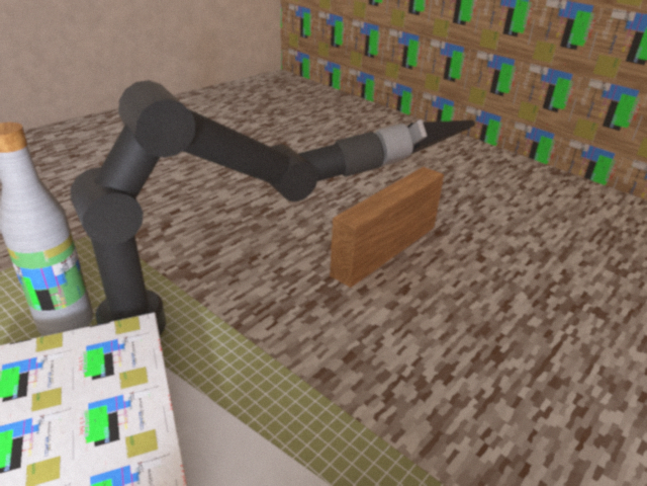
> What depth would a depth sensor at the camera report for the bottle near column 39, row 241? [inches] Round it.
20
> Depth of pixel column 24, row 262 from the viewer? [inches] Round it.
20
> Any idea how far the bottle near column 39, row 241 is from pixel column 114, row 168? [inches] Round it.
5
